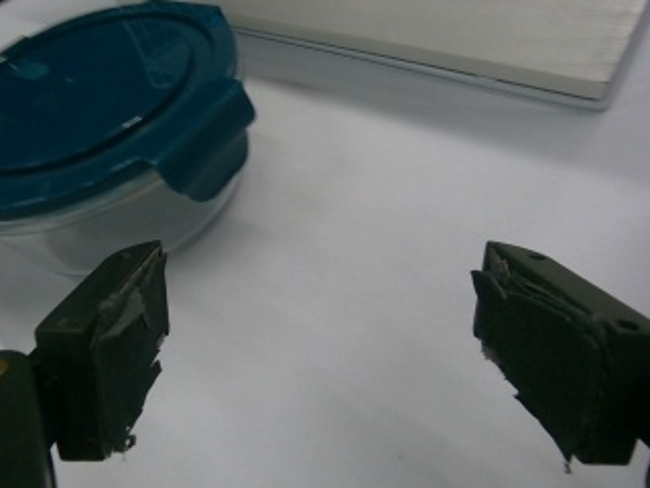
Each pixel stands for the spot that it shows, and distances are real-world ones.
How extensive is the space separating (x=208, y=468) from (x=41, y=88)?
17.2 centimetres

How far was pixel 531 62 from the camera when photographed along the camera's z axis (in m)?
0.239

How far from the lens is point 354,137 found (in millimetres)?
244

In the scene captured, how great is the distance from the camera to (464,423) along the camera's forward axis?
0.152 m

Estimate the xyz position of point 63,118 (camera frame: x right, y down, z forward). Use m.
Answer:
(-0.104, -0.050, 0.166)

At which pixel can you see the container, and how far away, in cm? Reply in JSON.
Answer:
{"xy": [78, 131], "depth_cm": 16.0}

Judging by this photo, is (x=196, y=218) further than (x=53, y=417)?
Yes

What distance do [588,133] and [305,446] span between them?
196mm

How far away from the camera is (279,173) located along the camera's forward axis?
233 mm

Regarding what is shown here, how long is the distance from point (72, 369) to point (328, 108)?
0.742ft

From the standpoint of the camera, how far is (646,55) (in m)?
0.254

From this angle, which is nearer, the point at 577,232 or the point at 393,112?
the point at 577,232

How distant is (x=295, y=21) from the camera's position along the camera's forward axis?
30.2cm

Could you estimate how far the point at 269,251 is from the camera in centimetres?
20.3

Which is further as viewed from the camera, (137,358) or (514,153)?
(514,153)

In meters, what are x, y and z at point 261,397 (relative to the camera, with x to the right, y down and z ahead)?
(-0.024, 0.057, 0.162)

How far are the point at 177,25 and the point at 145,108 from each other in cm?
6.6

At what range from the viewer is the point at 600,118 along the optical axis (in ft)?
0.756
